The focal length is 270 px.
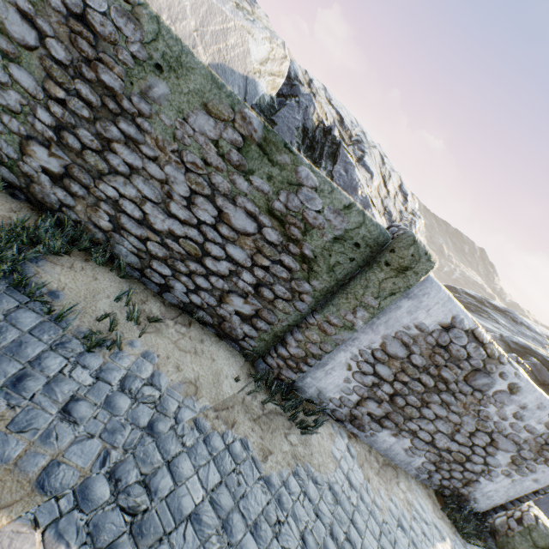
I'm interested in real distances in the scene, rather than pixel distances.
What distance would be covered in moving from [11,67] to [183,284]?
10.7 ft

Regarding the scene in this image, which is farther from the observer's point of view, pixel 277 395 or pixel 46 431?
pixel 277 395

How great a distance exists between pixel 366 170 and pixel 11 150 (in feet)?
32.8

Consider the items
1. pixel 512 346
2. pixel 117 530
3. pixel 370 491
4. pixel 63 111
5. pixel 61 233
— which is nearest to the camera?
pixel 117 530

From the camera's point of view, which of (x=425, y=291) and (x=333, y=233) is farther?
(x=425, y=291)

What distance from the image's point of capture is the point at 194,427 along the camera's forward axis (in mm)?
3199

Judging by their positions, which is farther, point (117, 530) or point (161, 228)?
point (161, 228)

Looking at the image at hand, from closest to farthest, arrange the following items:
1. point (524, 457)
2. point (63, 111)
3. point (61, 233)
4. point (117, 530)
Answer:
1. point (117, 530)
2. point (63, 111)
3. point (61, 233)
4. point (524, 457)

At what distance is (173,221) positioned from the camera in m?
3.86

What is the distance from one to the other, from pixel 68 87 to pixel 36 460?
390cm

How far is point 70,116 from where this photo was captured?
11.2 ft

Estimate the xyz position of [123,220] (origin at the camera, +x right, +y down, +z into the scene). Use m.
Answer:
(-2.14, -0.76, 3.89)

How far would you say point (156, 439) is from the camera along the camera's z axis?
283 cm

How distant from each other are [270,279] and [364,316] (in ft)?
4.91

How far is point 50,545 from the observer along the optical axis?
1892mm

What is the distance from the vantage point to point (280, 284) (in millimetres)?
4133

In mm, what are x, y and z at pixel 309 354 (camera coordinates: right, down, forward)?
(562, 1298, 4441)

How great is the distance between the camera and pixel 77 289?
3443 millimetres

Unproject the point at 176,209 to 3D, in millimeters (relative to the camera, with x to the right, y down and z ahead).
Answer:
(-1356, -894, 3789)

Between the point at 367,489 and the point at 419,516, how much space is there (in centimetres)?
140

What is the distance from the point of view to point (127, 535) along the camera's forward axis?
2.18 meters

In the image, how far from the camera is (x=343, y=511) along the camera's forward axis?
3.82 m

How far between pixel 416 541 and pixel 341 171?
6784 mm
